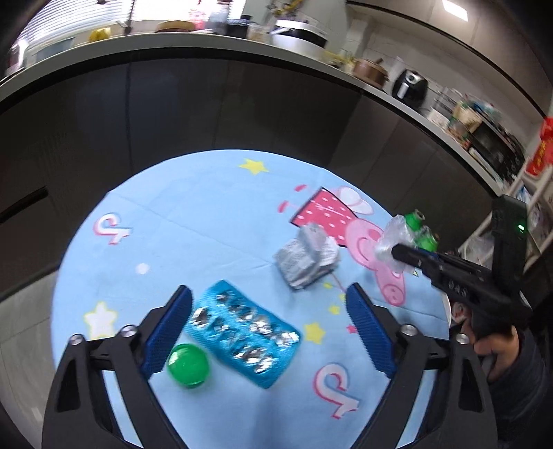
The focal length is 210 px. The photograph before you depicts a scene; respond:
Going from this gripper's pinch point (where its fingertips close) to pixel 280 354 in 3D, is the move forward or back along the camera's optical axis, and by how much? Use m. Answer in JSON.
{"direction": "forward", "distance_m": 0.032}

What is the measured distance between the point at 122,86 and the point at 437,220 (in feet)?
5.499

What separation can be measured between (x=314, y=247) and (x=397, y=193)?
1.353m

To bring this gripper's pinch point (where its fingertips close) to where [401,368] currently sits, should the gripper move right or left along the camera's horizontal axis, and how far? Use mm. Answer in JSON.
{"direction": "right", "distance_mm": 43}

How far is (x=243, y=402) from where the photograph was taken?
13.5cm

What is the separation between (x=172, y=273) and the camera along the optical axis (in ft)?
0.647

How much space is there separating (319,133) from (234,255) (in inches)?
47.15

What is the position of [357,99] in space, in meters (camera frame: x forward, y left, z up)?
(1.155, -0.585, 0.902)

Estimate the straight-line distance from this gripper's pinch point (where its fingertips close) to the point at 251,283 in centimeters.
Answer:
9.0

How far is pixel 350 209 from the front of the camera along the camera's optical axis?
1.156 ft

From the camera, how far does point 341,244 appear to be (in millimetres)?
289

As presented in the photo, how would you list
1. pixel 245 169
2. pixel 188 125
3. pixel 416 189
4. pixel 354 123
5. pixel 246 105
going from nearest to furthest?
pixel 245 169 → pixel 188 125 → pixel 246 105 → pixel 416 189 → pixel 354 123

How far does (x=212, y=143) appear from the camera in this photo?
0.772 meters

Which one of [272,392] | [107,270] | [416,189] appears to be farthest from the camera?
[416,189]

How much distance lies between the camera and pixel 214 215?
0.263m

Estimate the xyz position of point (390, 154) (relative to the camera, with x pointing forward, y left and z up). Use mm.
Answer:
(1169, -782, 511)

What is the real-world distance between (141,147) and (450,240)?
1700mm

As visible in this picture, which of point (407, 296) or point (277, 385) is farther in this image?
point (407, 296)

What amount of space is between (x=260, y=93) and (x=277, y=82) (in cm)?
9.1

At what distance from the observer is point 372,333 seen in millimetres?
80

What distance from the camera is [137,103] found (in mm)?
449

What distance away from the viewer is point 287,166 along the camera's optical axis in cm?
39.0

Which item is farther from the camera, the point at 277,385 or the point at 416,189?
the point at 416,189

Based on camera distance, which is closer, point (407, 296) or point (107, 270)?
point (107, 270)

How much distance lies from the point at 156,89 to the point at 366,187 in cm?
140.5

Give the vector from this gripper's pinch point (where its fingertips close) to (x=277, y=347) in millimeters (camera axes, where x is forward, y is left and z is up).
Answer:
(35, -5, -65)

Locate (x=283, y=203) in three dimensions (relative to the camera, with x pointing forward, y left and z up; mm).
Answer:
(314, -17, 43)
